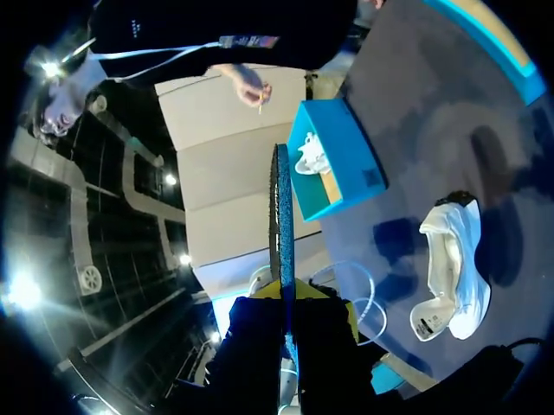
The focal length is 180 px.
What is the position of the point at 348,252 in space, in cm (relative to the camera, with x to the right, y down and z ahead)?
(25.1, 16.9, 74.0)

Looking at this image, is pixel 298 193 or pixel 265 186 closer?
pixel 298 193

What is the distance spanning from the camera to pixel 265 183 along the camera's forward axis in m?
2.093

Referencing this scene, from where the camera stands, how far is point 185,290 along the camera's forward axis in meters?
5.099

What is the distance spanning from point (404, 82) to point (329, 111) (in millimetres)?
230

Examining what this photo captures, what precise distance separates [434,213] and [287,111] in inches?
91.81

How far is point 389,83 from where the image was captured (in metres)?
0.282

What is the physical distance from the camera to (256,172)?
2094 millimetres

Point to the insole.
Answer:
(281, 217)

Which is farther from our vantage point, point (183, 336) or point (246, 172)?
point (183, 336)

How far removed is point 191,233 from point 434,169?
6.926ft

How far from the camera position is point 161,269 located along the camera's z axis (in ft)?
13.773

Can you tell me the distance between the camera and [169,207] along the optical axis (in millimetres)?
4984

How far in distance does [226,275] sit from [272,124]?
194.2 centimetres

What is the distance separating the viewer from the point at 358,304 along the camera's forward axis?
0.738 m

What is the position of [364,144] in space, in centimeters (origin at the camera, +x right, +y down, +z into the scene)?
(20.1, -18.1, 43.4)

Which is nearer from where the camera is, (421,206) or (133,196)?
(421,206)

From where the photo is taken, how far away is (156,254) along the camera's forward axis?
4.127 meters
